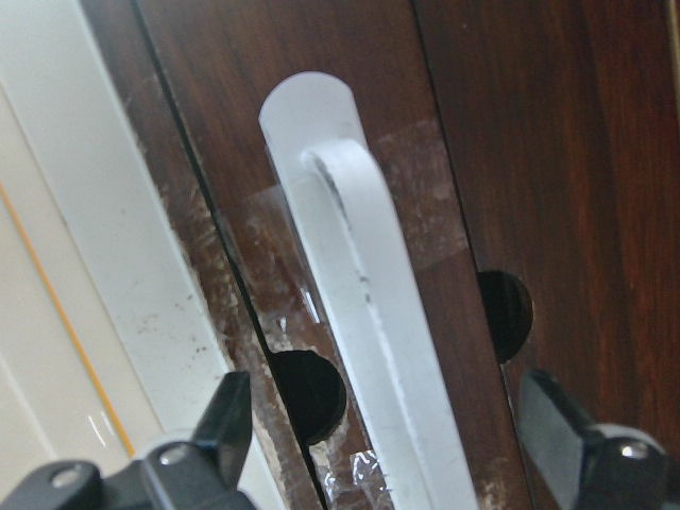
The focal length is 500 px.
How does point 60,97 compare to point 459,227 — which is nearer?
point 60,97

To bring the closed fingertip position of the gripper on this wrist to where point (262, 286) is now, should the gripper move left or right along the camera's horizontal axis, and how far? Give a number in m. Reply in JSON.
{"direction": "left", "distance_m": 0.039}

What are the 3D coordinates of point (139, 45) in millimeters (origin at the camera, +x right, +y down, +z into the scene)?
(-58, -58, 137)

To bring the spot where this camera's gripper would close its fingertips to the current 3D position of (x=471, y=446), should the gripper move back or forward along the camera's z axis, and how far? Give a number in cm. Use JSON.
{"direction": "forward", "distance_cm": 3.4}

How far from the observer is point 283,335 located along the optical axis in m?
0.163

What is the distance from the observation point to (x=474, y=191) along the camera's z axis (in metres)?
0.174

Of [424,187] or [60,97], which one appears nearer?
[60,97]

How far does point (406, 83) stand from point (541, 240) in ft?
0.253

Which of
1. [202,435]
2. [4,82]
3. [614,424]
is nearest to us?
[202,435]

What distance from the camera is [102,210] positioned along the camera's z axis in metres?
0.147

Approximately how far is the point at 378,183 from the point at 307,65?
0.158 feet

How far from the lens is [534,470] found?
0.669 feet

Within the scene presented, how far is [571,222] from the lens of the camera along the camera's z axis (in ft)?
0.613

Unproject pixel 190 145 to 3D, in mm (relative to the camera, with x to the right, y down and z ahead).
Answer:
(-46, -32, 145)

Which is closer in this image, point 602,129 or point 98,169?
point 98,169

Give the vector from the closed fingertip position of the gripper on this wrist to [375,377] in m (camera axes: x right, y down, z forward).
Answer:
(-0.003, 0.002, 0.005)

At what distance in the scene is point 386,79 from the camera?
157mm

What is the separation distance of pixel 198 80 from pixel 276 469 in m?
0.130

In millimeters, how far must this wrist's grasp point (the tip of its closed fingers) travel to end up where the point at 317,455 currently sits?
45

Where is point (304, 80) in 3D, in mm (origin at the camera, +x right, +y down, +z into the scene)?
(-13, -51, 148)

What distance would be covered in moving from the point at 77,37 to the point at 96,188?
0.041 meters

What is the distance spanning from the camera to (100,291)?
0.499 ft

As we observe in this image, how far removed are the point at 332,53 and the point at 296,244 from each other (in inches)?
2.34

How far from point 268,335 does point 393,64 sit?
96mm

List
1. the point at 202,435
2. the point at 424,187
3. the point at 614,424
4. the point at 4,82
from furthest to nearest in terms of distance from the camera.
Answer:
the point at 614,424
the point at 424,187
the point at 4,82
the point at 202,435

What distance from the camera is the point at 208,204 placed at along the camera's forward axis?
149mm

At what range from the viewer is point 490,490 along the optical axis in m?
0.200
